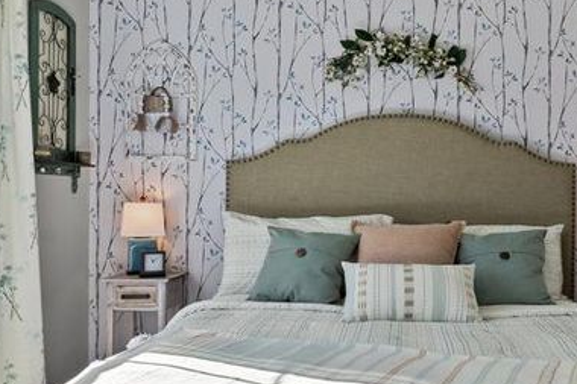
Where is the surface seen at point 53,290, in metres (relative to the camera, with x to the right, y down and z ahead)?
(-1.18, 0.51, 4.04)

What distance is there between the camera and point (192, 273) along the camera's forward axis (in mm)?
4410

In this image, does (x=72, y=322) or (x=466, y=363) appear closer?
(x=466, y=363)

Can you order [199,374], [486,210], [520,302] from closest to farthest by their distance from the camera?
[199,374] → [520,302] → [486,210]

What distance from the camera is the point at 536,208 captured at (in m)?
4.02

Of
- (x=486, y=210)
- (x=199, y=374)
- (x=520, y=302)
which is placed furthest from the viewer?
(x=486, y=210)

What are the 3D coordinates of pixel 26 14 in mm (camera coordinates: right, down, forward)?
(-1162, -797, 3650)

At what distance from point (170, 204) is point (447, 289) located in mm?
1897

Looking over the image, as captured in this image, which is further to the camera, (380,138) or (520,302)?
(380,138)

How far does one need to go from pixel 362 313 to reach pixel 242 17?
2.04 metres

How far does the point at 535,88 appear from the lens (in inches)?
162

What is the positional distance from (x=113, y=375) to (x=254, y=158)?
2296 mm

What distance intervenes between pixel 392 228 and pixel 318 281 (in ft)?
1.49

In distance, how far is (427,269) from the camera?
3.20 metres

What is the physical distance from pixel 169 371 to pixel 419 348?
83cm

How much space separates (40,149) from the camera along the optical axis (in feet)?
12.7

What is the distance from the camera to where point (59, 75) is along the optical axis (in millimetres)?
4123

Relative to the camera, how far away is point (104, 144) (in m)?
4.47

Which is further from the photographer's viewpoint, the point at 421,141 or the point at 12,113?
the point at 421,141

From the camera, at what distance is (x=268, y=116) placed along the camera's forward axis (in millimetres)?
4352

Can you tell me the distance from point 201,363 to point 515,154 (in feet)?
8.13

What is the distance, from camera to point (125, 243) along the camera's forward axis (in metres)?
4.45

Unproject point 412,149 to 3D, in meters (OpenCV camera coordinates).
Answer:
(0.69, -0.23, 4.14)
